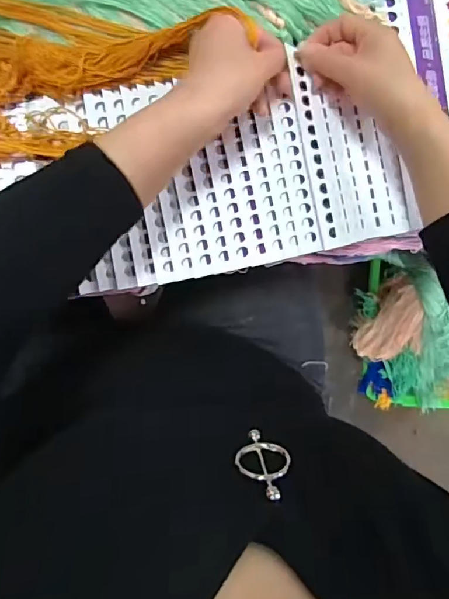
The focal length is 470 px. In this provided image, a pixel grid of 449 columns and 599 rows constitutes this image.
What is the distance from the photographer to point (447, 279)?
36.6cm

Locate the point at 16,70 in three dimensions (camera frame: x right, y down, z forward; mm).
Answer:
(-173, -194, 389)

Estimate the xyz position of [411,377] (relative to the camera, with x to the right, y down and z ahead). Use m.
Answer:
(0.408, 0.163, 1.004)

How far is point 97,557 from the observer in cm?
33.0

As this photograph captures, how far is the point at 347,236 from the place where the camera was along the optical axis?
40.9cm

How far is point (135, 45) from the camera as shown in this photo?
0.373m

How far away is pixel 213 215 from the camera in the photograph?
41.6 cm

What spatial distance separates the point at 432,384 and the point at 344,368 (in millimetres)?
224

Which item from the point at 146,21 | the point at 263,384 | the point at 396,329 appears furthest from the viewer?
the point at 396,329

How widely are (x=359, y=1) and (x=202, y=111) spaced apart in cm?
20.6

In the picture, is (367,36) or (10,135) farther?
(10,135)

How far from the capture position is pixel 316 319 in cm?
63.1

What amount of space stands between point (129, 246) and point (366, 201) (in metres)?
0.220

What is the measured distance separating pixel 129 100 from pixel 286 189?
16.0 cm

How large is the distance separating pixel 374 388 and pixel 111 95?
84.1cm

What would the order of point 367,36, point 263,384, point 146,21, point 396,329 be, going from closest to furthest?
1. point 367,36
2. point 146,21
3. point 263,384
4. point 396,329

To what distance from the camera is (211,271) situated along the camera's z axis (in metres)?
0.428

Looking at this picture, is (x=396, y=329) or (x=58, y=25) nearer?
(x=58, y=25)

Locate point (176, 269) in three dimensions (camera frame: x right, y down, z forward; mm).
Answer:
(-41, -30, 428)

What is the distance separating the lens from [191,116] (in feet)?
1.027

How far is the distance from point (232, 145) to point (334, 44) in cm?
12.8

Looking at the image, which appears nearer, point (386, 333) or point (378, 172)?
point (378, 172)

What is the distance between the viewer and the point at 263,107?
1.302ft
